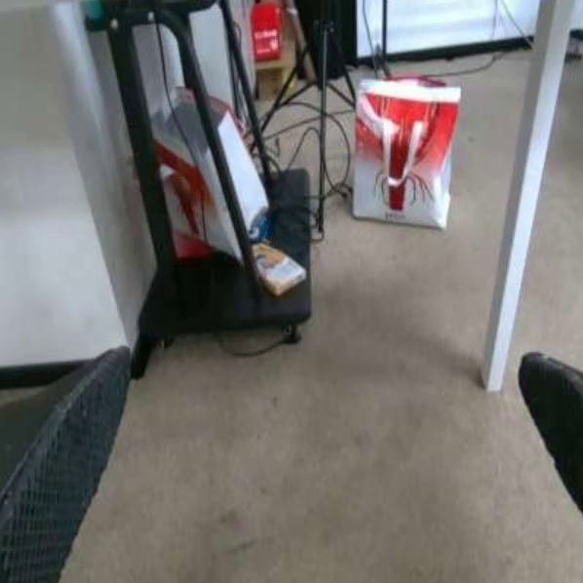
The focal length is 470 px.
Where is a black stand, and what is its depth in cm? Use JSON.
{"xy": [201, 294], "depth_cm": 115.8}
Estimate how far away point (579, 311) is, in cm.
110.3
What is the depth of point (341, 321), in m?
1.16
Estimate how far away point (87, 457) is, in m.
0.09
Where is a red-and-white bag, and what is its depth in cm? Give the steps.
Location: (406, 114)
Opposite edges: (356, 145), (450, 154)
Apparent size = √((450 − 356)² + (154 − 145)²) = 94 px
Real size ≈ 26.4 cm
Distance from the camera = focal length × real size ÷ apparent size = 470 × 26.4 ÷ 94 = 132.0 cm
